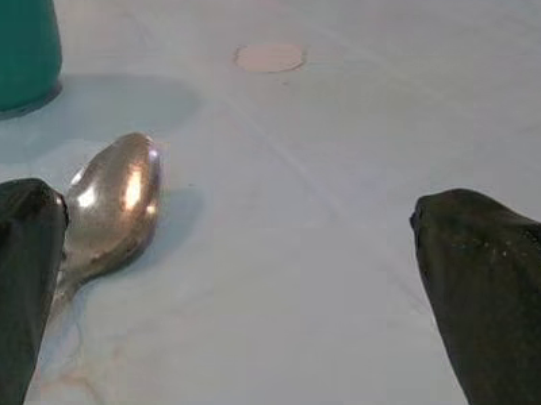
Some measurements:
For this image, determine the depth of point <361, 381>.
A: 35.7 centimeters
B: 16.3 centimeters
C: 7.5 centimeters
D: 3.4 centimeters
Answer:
B
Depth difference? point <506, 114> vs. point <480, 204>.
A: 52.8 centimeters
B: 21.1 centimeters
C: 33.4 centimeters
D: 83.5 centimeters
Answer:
B
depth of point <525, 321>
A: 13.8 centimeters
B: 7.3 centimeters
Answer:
B
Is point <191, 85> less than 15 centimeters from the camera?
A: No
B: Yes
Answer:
A
